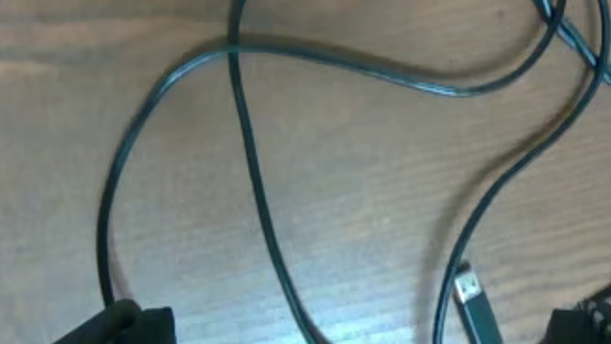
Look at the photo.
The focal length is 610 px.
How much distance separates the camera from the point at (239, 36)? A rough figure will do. Roughly 11in.
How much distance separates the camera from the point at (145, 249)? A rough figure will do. Roughly 11in.
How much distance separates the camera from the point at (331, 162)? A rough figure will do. Roughly 11in.
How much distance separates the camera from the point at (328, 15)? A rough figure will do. Roughly 11in.
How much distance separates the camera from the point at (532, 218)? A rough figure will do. Roughly 12in.
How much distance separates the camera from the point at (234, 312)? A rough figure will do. Roughly 11in.
